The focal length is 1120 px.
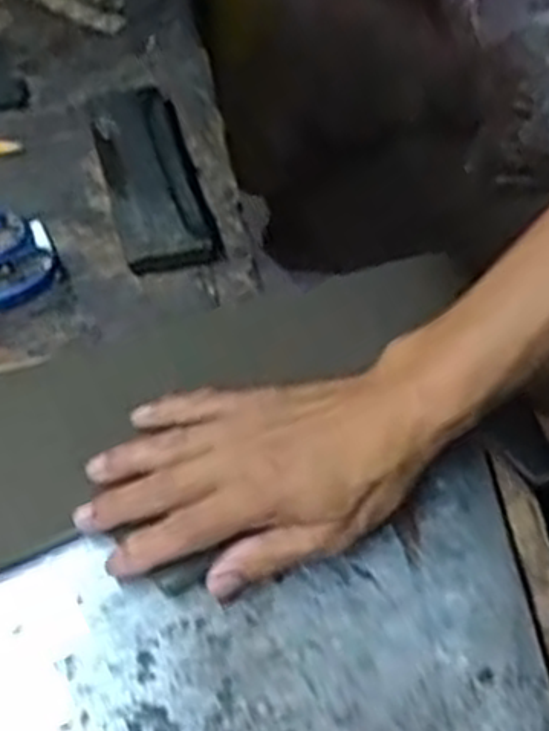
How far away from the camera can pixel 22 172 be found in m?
0.749

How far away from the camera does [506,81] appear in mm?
1708

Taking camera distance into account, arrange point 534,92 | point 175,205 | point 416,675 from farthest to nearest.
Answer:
point 534,92
point 175,205
point 416,675

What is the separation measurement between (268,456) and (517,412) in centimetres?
13.3

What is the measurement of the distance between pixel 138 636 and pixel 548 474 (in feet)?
0.713

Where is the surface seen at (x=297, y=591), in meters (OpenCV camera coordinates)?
(0.011, 0.109, 0.528)

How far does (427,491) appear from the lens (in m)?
0.545

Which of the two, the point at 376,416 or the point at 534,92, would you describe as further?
the point at 534,92

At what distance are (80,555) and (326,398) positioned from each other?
5.69 inches

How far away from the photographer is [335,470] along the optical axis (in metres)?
0.507

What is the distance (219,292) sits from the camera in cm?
66.9

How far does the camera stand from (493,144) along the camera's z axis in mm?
1715

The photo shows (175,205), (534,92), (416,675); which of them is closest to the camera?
(416,675)

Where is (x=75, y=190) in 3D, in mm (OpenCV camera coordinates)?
(-130, -113, 745)

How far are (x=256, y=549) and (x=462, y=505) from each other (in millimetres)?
106

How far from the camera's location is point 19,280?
66.6 centimetres

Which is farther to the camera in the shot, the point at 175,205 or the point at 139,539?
the point at 175,205

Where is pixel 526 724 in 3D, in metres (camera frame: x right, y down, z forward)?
(0.113, 0.161, 0.486)

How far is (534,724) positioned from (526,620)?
0.159 feet

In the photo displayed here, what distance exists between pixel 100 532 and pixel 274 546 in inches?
3.51

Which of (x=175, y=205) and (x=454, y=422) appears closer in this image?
(x=454, y=422)

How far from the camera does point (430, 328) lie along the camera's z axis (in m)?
0.524

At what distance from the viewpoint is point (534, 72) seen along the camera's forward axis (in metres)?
1.689
